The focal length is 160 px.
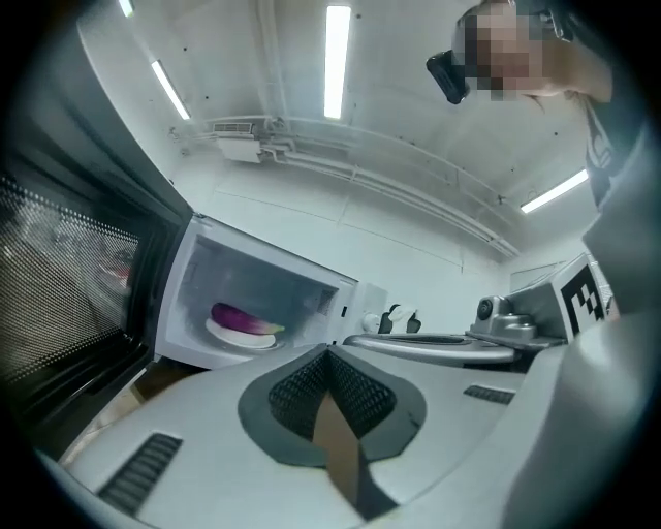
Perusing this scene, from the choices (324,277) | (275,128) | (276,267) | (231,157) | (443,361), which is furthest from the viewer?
(231,157)

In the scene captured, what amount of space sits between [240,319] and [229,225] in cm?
19.5

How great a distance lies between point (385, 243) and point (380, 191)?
0.820 meters

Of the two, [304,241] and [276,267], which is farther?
[304,241]

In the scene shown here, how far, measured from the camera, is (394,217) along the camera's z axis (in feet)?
8.314

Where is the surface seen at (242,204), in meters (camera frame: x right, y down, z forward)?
(-1.580, -1.071, 2.419)

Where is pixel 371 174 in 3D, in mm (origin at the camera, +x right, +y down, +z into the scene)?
(565, -1319, 2041)

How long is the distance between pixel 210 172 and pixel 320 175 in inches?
94.78

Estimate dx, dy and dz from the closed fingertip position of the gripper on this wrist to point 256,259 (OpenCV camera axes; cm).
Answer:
(-13.1, -6.2, 13.0)

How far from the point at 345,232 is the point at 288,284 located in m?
2.015

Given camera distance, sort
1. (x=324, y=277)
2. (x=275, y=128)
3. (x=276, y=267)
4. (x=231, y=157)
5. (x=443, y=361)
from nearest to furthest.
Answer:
(x=443, y=361) < (x=276, y=267) < (x=324, y=277) < (x=275, y=128) < (x=231, y=157)

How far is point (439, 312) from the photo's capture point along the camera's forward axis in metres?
2.211

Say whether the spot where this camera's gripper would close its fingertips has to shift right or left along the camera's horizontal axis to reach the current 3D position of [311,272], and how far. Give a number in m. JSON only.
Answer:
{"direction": "left", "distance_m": 0.046}

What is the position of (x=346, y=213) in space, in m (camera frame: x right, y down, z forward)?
(0.235, -0.851, 2.491)

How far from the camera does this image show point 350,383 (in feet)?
0.225

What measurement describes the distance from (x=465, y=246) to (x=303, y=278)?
3562 millimetres

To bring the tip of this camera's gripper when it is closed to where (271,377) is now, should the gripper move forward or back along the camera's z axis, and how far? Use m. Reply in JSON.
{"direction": "back", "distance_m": 0.054}

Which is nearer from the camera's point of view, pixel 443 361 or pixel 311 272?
pixel 443 361

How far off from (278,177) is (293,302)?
285.7 centimetres

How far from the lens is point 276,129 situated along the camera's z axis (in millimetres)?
2063

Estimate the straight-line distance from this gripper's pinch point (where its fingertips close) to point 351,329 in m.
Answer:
0.220

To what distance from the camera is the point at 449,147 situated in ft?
5.990

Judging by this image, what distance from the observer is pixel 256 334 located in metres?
0.305

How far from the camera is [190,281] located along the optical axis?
1.013 feet

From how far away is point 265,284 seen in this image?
1.575 feet

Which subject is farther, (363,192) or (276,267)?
(363,192)

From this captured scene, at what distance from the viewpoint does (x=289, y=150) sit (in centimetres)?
211.4
